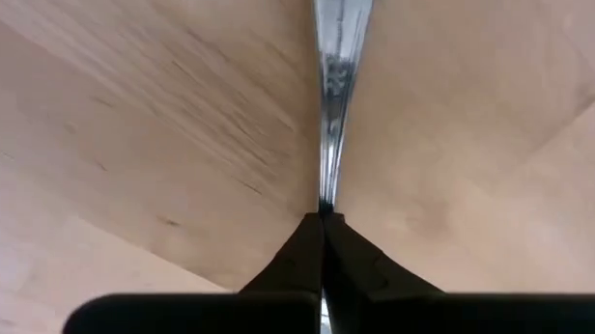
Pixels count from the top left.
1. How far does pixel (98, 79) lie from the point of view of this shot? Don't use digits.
eight centimetres
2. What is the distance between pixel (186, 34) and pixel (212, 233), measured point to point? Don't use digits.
six centimetres
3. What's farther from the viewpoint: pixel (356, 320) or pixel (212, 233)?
pixel (212, 233)
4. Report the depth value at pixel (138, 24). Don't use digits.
eight centimetres
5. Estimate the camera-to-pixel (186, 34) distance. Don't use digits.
eight centimetres
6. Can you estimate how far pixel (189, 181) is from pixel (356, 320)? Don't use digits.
six centimetres
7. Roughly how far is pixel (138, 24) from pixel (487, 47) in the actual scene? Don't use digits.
ten centimetres
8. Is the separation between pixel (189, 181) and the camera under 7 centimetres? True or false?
false
